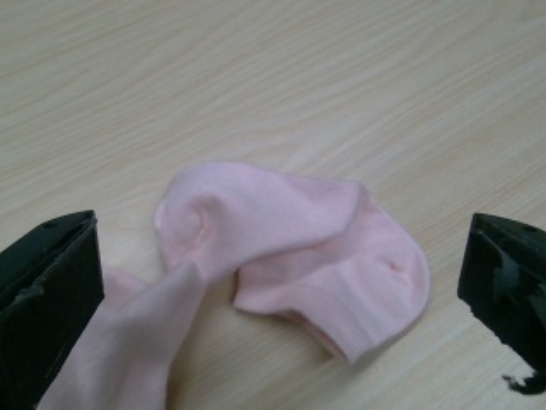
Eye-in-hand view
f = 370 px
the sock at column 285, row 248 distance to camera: 19.1 cm
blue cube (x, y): no blue cube in this image
